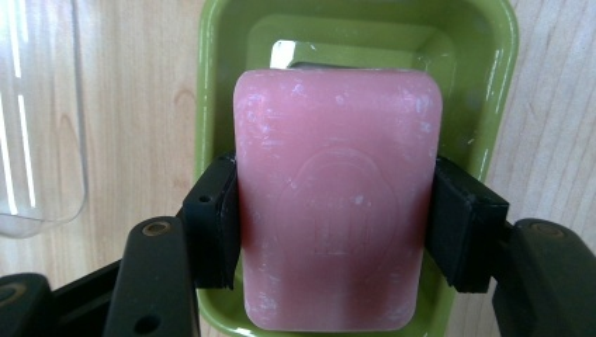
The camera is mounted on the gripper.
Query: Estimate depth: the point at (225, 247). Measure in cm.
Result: Measured from the camera, the point at (225, 247) is 7.1 cm away.
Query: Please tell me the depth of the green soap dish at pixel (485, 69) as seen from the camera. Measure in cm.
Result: In camera coordinates, the green soap dish at pixel (485, 69) has a depth of 8.6 cm.
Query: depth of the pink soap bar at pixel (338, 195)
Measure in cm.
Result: The depth of the pink soap bar at pixel (338, 195) is 6.9 cm.
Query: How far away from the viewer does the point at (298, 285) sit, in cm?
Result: Looking through the camera, the point at (298, 285) is about 7.6 cm away.
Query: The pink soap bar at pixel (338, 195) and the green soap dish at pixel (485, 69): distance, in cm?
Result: The green soap dish at pixel (485, 69) lies at a distance from the pink soap bar at pixel (338, 195) of about 5.8 cm.
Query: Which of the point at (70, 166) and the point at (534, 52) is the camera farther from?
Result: In terms of distance to the camera, between the point at (70, 166) and the point at (534, 52) the larger belongs to the point at (70, 166).
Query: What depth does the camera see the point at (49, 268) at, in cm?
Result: The depth of the point at (49, 268) is 17.0 cm.
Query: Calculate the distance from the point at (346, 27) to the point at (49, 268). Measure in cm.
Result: Measured in 3D, the distance from the point at (346, 27) to the point at (49, 268) is 19.9 cm.
